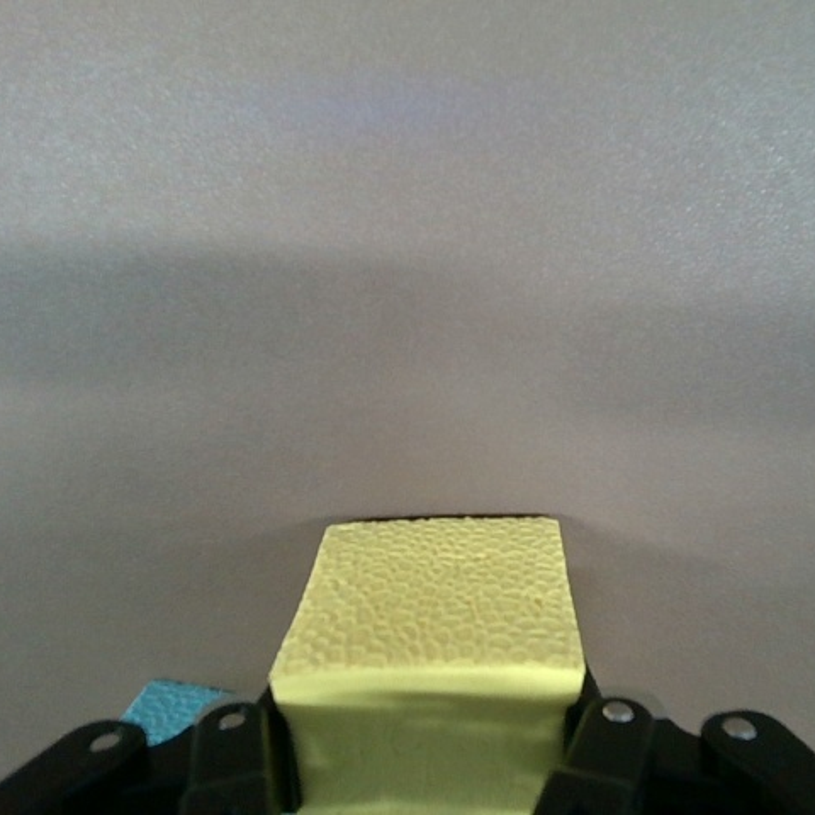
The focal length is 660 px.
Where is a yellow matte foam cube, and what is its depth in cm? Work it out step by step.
Position in the image: (430, 669)
Opposite edges: (274, 666), (584, 666)
Span in the image = 584 − 274 = 310 px
True span ≈ 5.6 cm
Distance from the camera = focal length × true span / span in the image = 660 × 5.6 / 310 = 11.9 cm
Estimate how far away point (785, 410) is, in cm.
16.5
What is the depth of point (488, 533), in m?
0.161
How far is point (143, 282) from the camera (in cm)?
15.9
